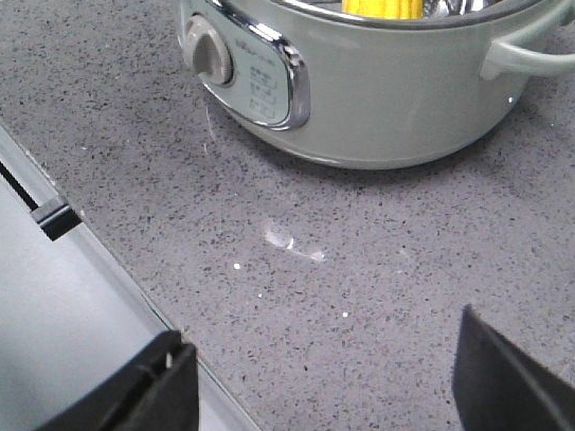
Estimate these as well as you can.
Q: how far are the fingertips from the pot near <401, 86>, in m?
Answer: 0.193 metres
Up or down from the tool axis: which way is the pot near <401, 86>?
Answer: up
